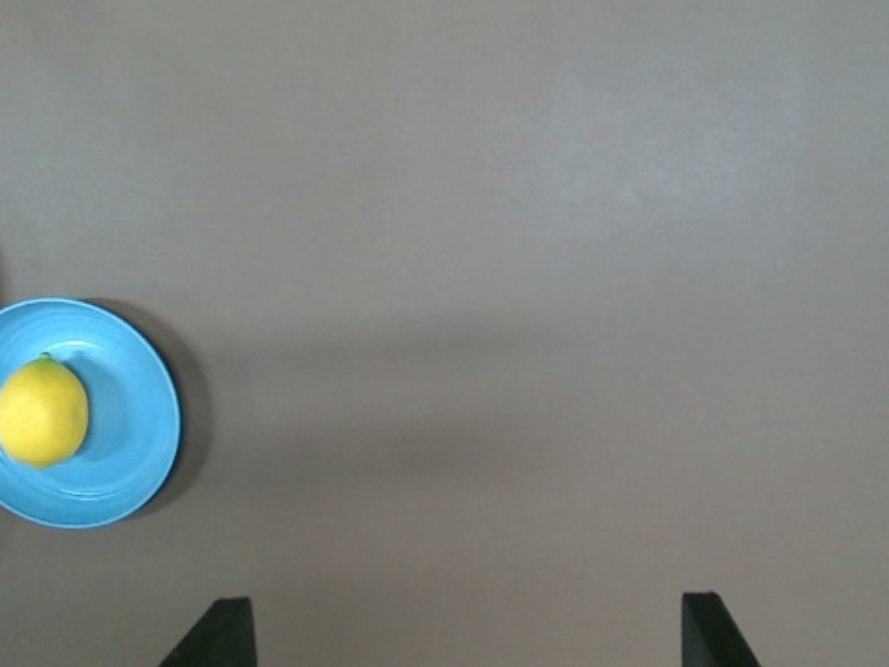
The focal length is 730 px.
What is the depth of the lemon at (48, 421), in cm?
55.9
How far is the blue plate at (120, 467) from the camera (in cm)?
63.1
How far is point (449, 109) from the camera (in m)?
0.579
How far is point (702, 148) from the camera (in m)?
0.576
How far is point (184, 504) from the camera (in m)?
0.638
